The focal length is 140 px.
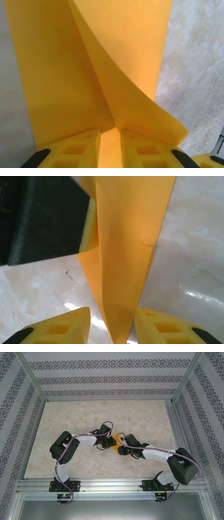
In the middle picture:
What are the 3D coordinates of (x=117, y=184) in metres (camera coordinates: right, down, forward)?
(0.005, -0.074, 0.130)

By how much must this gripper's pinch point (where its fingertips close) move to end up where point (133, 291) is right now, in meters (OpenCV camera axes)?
(0.018, -0.010, 0.025)

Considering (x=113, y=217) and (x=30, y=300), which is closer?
(x=113, y=217)

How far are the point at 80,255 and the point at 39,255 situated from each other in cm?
7.3

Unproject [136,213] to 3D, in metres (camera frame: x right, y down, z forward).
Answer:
(0.022, -0.043, 0.123)

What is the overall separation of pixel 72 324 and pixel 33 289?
4.26 inches

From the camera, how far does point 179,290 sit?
10.8 centimetres

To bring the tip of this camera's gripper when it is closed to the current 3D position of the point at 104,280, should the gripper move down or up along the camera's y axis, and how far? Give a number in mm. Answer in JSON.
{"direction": "up", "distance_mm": 18}

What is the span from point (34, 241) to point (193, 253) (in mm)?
109

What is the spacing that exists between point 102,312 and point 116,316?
1.3 centimetres

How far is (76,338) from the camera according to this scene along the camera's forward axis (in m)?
0.06

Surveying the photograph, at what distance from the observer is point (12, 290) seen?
0.16 m

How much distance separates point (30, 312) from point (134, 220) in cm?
14.6

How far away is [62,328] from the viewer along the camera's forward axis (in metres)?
0.07

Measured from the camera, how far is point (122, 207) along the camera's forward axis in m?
0.13

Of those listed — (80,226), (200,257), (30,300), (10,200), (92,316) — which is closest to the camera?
(10,200)

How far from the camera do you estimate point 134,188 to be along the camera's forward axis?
0.410ft

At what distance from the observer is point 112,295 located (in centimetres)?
12.3

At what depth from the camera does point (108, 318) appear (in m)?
0.12

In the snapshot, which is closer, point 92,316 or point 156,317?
point 156,317

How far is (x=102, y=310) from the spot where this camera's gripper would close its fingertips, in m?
0.03

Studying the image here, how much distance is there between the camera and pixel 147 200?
0.398 feet

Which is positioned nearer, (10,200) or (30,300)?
(10,200)

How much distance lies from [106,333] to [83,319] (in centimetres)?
5.8

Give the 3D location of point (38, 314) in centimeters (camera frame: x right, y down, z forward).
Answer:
(-7.9, 5.7, 14.6)

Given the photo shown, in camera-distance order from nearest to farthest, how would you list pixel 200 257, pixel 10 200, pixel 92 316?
1. pixel 10 200
2. pixel 200 257
3. pixel 92 316

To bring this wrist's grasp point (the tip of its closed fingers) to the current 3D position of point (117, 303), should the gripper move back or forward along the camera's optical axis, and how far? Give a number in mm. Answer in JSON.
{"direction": "forward", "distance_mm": 28}
